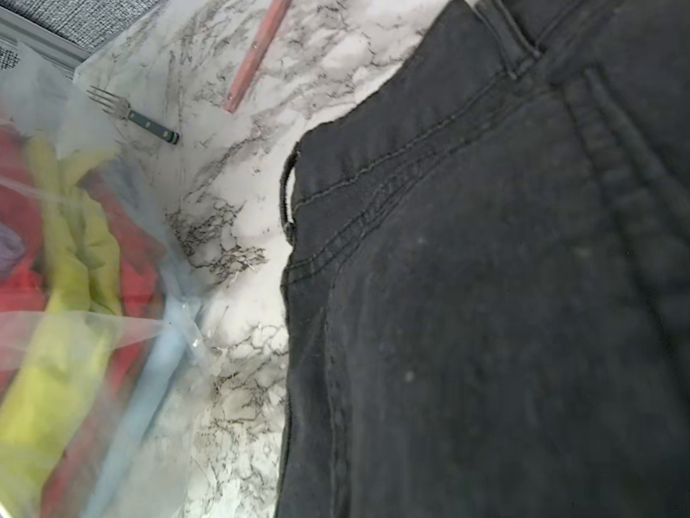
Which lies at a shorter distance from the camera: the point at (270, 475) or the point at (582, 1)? That would be the point at (582, 1).
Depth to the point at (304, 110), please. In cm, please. 31.2 centimetres.
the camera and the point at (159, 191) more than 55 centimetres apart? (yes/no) no
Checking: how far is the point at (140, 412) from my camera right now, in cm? Close to 35.8 centimetres.
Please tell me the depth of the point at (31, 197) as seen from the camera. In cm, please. It's 31.8 centimetres away.
